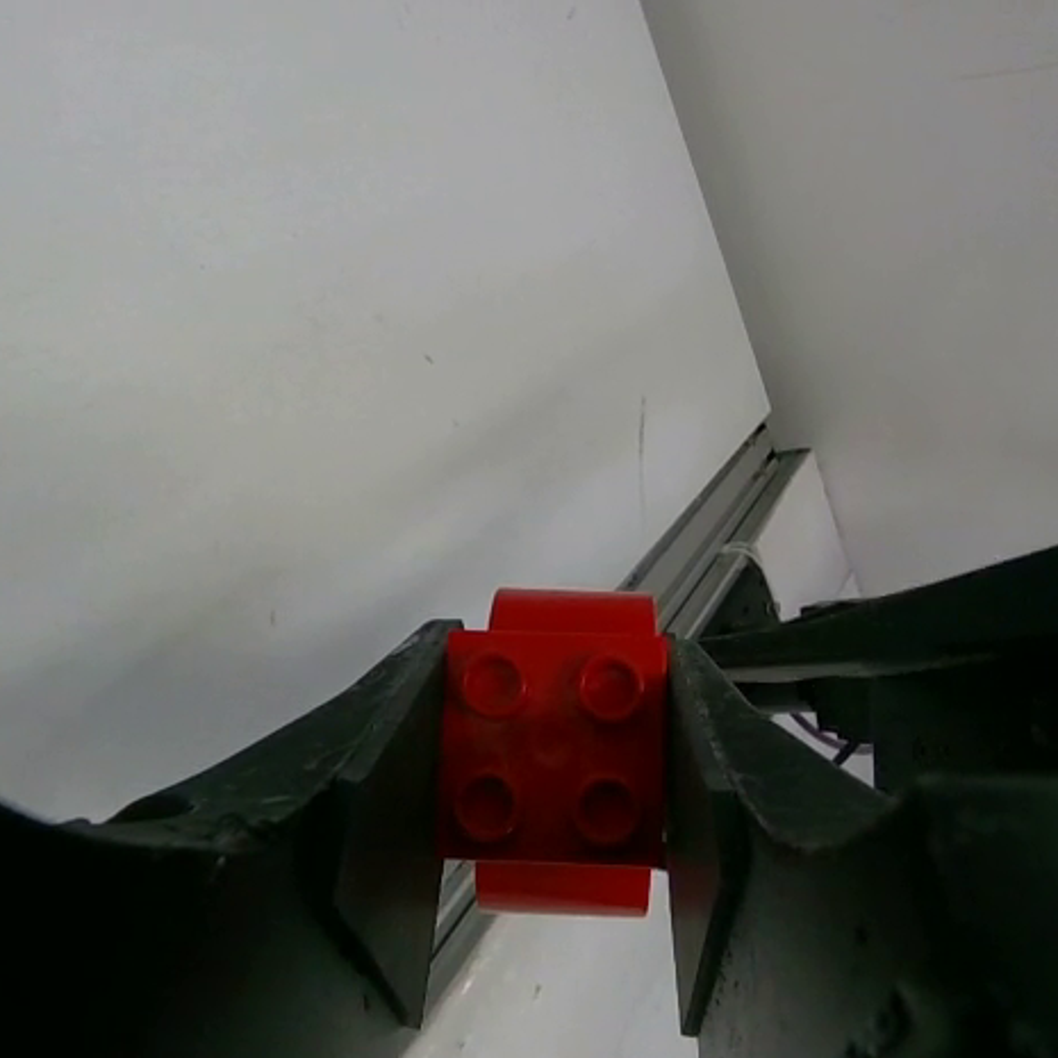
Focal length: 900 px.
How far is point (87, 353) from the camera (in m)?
0.294
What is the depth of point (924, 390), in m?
0.779
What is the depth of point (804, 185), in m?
0.747
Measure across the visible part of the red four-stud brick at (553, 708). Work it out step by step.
Actual size ≈ 4.8 cm
Edge pixels: (546, 911), (558, 593)
Size in the image = √((558 - 546)² + (911 - 593)²) = 318 px
